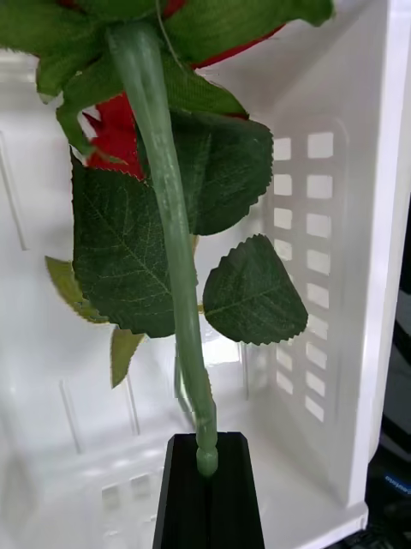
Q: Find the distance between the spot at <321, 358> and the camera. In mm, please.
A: Somewhere near 250 millimetres.
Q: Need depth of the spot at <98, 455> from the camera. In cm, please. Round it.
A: Roughly 29 centimetres from the viewpoint.
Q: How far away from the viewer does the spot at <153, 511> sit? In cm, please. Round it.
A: Estimated at 27 centimetres.
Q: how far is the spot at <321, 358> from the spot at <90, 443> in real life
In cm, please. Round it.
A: That's roughly 20 centimetres.
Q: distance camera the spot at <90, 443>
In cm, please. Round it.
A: It's about 28 centimetres away.
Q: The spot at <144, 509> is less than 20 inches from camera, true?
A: yes
